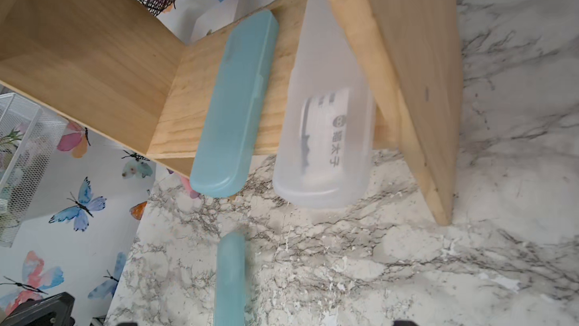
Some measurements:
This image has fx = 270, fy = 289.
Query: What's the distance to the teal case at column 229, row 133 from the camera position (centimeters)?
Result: approx. 28.4 centimeters
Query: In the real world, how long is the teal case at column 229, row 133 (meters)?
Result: approx. 0.225 meters
